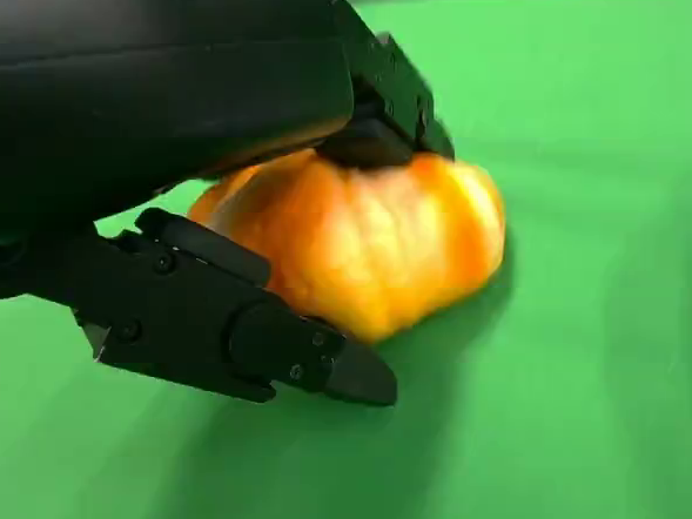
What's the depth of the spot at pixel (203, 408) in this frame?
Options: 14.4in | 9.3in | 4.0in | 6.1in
6.1in
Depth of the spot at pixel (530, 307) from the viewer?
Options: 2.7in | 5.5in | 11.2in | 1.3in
5.5in
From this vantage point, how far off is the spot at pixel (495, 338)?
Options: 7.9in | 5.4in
5.4in
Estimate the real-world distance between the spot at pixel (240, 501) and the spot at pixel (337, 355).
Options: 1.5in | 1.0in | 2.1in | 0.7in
2.1in
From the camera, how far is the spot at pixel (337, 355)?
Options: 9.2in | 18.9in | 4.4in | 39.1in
4.4in
